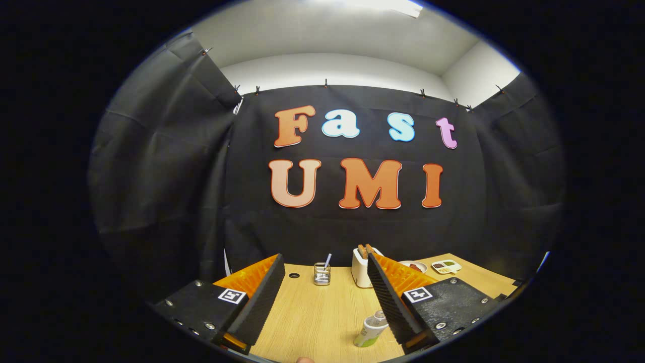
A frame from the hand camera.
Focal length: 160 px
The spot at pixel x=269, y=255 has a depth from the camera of 84.5 cm.
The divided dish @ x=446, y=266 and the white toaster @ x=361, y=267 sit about 52.6 cm from each other.
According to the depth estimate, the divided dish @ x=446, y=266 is 61.4 cm from the camera.
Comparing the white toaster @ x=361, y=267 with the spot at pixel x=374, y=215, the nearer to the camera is the white toaster @ x=361, y=267.
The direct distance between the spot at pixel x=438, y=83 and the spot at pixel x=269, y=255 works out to 232.8 cm.
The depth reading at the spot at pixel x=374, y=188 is 87.3 cm.
